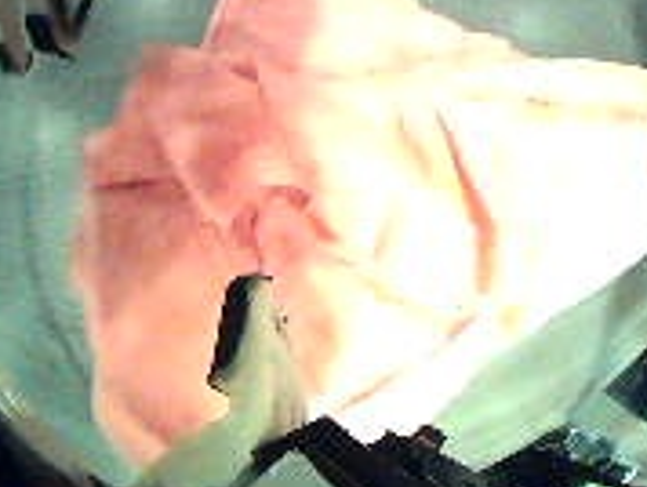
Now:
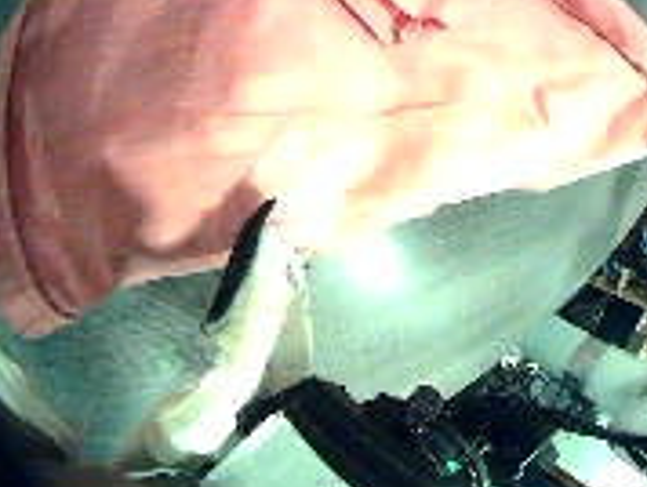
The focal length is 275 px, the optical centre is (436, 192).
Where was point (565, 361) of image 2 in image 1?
[603, 428]
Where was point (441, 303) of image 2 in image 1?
[519, 401]
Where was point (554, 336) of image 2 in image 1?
[597, 409]
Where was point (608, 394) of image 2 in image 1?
[633, 460]
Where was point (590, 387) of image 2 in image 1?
[622, 450]
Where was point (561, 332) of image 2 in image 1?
[604, 407]
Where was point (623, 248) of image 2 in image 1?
out of view
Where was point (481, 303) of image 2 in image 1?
[545, 397]
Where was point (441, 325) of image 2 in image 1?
[516, 413]
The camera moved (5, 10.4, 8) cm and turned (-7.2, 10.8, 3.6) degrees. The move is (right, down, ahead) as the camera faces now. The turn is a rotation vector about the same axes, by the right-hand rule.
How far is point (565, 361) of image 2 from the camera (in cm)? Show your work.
Match in image 1: (603, 428)
Lens distortion: too large to triangulate
Estimated depth ≈ 38.1 cm
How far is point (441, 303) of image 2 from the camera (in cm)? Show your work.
Match in image 1: (519, 401)
Lens distortion: too large to triangulate
Estimated depth ≈ 21.0 cm
